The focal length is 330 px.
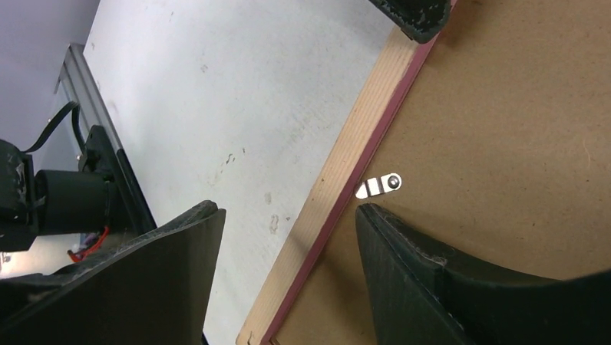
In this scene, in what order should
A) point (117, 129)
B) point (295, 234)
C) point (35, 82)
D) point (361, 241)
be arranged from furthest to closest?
point (35, 82), point (117, 129), point (295, 234), point (361, 241)

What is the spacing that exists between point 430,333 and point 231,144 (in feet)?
0.620

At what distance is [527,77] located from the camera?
0.398 ft

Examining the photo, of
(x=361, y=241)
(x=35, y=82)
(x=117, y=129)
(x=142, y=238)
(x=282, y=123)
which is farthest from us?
(x=35, y=82)

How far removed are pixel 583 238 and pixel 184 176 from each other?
0.820ft

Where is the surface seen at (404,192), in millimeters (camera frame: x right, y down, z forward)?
(43, 9, 147)

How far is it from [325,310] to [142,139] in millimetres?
253

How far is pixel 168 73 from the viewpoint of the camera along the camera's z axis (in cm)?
30.0

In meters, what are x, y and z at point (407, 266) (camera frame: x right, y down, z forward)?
(0.027, 0.024, 0.088)

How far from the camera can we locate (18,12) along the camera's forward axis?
1.395 ft

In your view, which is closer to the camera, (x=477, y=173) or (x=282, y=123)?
(x=477, y=173)

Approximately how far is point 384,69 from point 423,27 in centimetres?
3.8

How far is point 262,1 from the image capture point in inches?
8.89

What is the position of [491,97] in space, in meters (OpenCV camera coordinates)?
(0.071, -0.029, 0.128)

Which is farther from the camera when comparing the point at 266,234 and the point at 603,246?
the point at 266,234

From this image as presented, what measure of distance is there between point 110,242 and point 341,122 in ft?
0.927

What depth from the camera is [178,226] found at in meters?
0.107

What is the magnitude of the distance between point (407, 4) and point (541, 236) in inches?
3.59

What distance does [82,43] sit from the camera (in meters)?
0.493

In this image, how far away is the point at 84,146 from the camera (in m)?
0.381

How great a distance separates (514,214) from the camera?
4.77 inches

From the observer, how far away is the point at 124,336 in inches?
2.62

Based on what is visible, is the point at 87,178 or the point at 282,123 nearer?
the point at 282,123
